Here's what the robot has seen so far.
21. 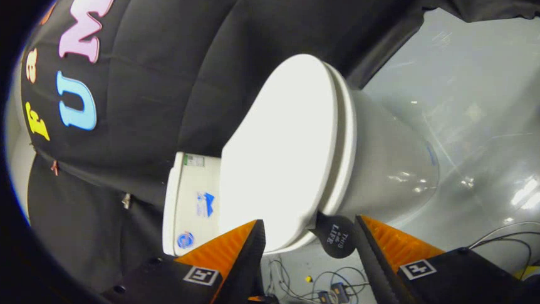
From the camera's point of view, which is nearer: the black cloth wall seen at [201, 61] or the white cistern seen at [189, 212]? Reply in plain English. Out of the black cloth wall seen at [201, 61] and the white cistern seen at [189, 212], closest to the camera is the white cistern.
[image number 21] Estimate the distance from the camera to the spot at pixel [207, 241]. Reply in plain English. The camera is separated from the spot at pixel [207, 241] by 18.1 inches.
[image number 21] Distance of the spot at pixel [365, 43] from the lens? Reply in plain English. The spot at pixel [365, 43] is at a depth of 22.8 inches.
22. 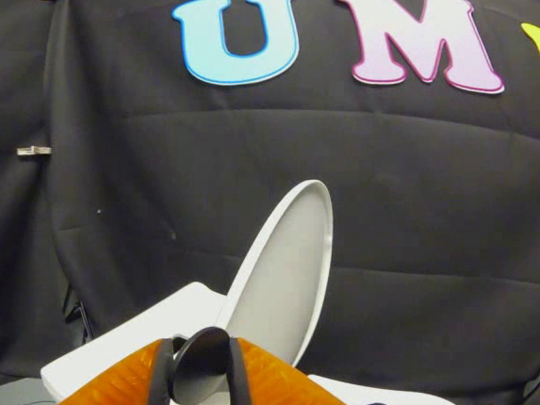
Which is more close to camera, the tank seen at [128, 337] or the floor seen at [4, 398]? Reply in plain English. In the comparison between the tank seen at [128, 337] and the floor seen at [4, 398], the closer to the camera is the tank.
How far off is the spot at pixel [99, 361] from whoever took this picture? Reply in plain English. In this image, the depth of the spot at pixel [99, 361] is roughly 12.4 inches.
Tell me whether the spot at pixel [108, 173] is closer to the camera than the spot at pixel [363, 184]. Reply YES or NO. NO
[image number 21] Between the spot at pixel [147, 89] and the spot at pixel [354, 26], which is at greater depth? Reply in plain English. Checking the spot at pixel [147, 89] against the spot at pixel [354, 26], the farther from the camera turns out to be the spot at pixel [147, 89].
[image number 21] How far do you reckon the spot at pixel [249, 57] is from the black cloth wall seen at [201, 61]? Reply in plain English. The spot at pixel [249, 57] and the black cloth wall seen at [201, 61] sit about 6.7 inches from each other.
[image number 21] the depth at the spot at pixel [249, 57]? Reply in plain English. Along the camera's viewing axis, the spot at pixel [249, 57] is 24.6 inches out.
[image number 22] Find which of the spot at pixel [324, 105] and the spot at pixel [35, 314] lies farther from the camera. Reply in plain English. For the spot at pixel [324, 105] versus the spot at pixel [35, 314], the deeper object is the spot at pixel [35, 314].
